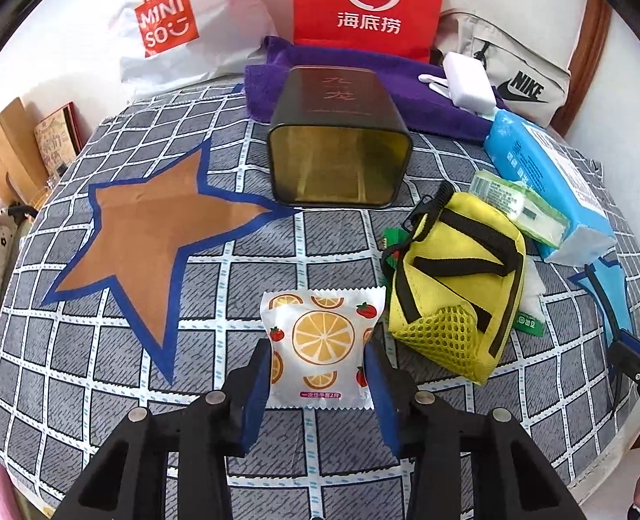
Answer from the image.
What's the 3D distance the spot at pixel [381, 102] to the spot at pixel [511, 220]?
approximately 10.8 cm
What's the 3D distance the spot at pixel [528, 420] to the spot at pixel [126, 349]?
approximately 24.0 cm
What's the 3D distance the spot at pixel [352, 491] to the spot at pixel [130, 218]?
approximately 22.0 cm
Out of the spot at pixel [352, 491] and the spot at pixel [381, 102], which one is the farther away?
the spot at pixel [381, 102]
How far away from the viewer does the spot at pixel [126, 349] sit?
approximately 11.3 cm
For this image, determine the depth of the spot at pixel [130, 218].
approximately 16.1 cm
